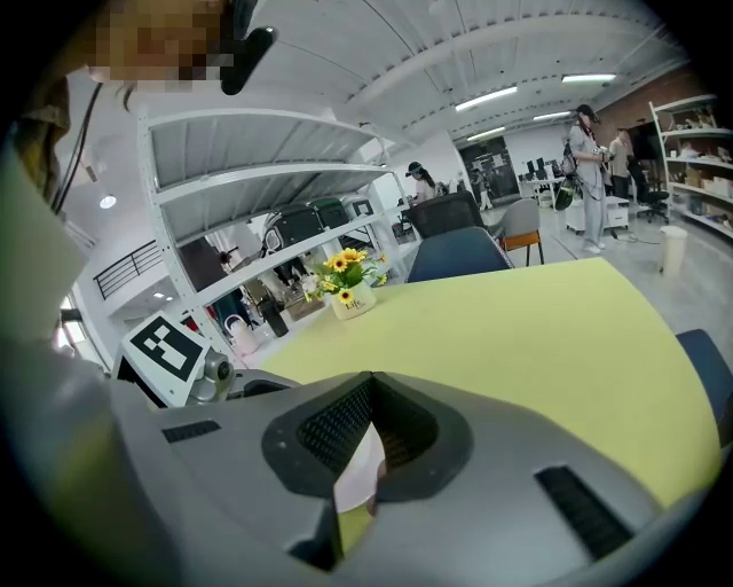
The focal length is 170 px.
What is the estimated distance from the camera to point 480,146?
3.886m

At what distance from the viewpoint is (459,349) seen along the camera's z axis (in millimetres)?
238

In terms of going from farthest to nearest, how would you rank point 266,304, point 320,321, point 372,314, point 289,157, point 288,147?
point 289,157
point 288,147
point 266,304
point 320,321
point 372,314

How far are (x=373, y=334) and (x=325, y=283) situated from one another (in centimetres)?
16.0

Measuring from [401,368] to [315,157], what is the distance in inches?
82.31

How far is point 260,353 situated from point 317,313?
14.09 inches

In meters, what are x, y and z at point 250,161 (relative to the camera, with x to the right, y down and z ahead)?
(-0.984, -1.038, 1.045)

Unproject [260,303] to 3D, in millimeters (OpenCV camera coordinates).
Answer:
(-538, 69, 756)

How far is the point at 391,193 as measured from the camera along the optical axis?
203.08 inches

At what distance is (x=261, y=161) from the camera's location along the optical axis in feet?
3.720

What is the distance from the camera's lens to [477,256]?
0.594m

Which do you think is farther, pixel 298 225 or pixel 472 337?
pixel 298 225

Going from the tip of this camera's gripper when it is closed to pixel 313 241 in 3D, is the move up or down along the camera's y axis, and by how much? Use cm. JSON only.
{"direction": "up", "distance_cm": 30.8}

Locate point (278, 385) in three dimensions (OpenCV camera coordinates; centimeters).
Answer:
(-10.9, 11.4, 17.4)

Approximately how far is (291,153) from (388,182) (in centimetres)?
457.4

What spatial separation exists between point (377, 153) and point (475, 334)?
526.1 cm

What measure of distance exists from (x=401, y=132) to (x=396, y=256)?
13.259 ft

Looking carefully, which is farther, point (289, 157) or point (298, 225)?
point (289, 157)

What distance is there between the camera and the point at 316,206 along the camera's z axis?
107.4 centimetres

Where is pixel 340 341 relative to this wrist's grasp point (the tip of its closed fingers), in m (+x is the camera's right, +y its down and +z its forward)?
(-0.063, 0.066, 0.277)

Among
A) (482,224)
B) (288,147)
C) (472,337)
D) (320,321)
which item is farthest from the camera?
(288,147)

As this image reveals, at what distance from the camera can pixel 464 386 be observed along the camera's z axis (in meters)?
0.183

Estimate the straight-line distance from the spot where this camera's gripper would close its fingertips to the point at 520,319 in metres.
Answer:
0.276

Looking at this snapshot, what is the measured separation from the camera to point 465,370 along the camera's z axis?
201mm

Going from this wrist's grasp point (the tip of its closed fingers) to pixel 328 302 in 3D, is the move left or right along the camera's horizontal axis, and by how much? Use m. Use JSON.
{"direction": "left", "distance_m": 0.247}

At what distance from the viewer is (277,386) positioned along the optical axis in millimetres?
173

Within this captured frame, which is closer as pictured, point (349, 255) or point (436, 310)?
point (436, 310)
